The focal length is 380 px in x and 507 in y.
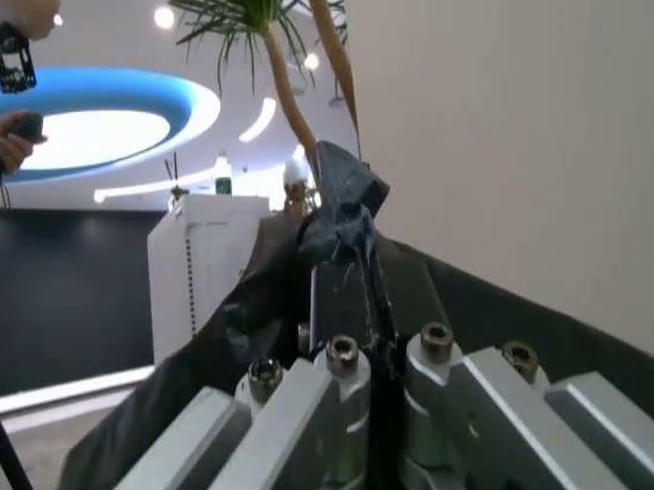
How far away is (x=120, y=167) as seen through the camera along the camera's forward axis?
4.77 metres

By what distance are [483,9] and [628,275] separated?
30.4cm

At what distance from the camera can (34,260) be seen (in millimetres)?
4673

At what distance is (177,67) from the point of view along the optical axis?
388.7 centimetres

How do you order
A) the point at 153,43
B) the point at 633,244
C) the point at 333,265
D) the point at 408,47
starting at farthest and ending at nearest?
the point at 153,43 → the point at 408,47 → the point at 633,244 → the point at 333,265

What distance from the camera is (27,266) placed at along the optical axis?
15.142ft

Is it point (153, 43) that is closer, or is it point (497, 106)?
point (497, 106)

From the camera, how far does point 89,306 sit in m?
4.93

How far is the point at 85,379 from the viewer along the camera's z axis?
4862 mm

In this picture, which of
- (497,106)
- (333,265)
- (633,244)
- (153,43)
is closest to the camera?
(333,265)

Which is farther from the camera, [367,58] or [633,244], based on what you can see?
[367,58]

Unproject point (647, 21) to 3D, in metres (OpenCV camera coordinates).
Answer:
(0.317, -0.166, 0.380)

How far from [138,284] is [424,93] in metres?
5.38

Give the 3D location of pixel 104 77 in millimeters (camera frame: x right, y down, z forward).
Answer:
(-2132, -1203, 3579)

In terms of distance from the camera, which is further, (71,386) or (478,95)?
(71,386)

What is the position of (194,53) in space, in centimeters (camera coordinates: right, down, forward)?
(-134.0, -145.2, 379.9)

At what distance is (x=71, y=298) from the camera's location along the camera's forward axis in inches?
188.91

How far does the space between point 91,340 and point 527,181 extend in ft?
18.55

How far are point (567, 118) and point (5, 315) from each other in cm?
574.3

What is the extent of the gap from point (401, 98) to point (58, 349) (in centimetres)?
549.5

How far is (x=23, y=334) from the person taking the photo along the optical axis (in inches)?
174.78

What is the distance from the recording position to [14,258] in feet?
15.02

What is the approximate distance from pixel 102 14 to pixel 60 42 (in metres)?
0.43
